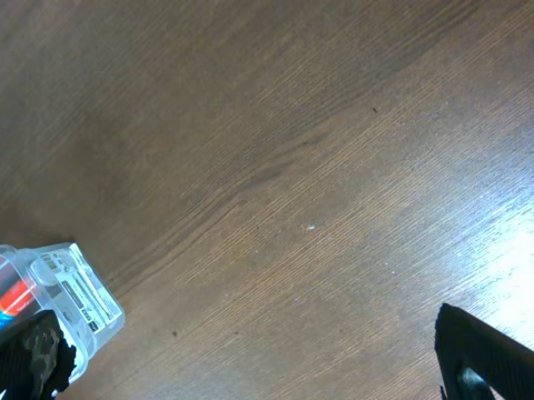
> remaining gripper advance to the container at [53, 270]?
21.1 cm
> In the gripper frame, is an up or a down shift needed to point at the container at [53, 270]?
down
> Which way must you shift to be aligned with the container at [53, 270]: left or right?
left
